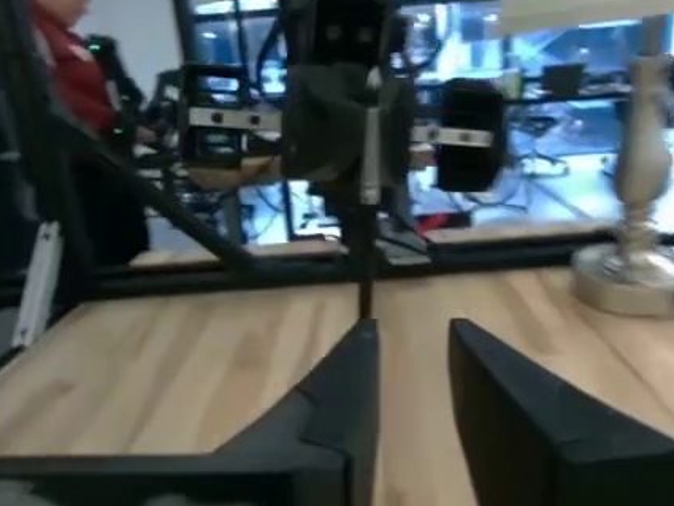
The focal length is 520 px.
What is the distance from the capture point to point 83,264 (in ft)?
2.18

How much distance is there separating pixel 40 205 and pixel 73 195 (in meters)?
0.04

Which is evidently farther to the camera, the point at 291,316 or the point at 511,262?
the point at 511,262

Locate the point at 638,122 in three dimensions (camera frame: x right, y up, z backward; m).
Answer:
(0.289, 0.124, -0.472)

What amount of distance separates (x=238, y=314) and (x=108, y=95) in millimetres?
1447

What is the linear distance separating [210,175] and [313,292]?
36.4cm

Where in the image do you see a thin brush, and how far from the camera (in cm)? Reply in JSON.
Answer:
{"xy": [368, 151], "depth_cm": 22.8}

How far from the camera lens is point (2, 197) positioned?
3.06 metres

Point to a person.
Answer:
(68,40)

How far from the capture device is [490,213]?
3.58 metres

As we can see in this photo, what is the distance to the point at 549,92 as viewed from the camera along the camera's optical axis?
12.402ft

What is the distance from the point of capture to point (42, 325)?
60.6cm

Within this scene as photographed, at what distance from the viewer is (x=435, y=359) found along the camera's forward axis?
462 mm

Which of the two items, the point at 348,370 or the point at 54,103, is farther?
the point at 54,103

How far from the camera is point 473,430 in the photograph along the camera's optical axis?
8.6 cm

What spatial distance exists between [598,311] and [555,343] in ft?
0.27

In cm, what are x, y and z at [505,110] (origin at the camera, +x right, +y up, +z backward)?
(9.9, 8.3, -29.5)

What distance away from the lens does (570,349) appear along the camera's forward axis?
0.45m

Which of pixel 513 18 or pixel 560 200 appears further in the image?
pixel 560 200
